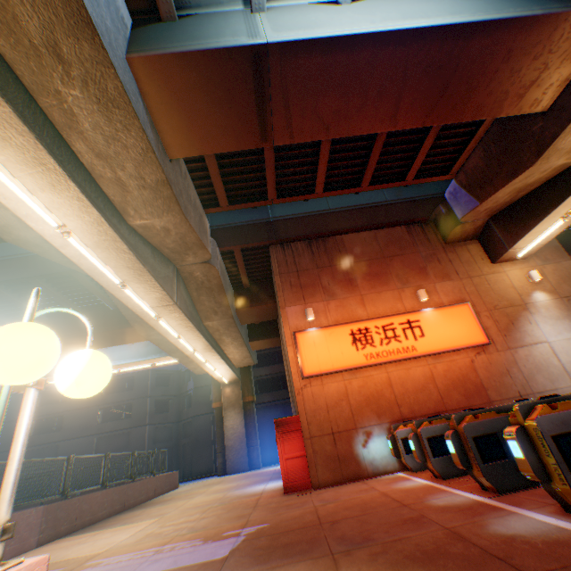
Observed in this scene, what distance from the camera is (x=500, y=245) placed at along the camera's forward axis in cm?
1122

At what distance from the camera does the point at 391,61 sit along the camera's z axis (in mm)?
5809

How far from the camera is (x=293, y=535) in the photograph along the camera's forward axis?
4.57 meters

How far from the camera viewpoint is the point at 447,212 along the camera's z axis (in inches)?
474

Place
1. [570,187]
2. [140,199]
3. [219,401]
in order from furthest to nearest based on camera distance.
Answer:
1. [219,401]
2. [570,187]
3. [140,199]

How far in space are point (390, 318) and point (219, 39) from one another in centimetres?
931

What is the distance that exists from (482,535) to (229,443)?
2026 cm

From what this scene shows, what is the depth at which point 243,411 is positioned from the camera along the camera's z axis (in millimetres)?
21562

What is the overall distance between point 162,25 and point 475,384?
12797mm

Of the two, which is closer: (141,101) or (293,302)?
(141,101)

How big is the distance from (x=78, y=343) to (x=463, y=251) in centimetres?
1928

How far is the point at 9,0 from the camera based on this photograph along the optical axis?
12.0 feet

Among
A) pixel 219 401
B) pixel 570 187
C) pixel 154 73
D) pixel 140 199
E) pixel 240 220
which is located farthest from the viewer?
pixel 219 401

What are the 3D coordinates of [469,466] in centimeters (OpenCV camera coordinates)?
(324, 318, 502)

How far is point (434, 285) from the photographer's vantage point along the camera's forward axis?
37.4 ft

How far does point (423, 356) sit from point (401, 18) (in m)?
9.22

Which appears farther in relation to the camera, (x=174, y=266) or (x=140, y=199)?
(x=174, y=266)

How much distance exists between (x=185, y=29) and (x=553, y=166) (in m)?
10.1

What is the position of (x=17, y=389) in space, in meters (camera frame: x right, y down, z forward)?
(-2.11, 0.82, 2.25)

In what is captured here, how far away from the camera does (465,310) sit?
10.6 meters

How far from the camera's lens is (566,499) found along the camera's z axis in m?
3.39

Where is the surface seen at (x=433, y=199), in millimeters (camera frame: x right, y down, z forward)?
(7067, -4121, 13664)

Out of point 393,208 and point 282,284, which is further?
point 393,208
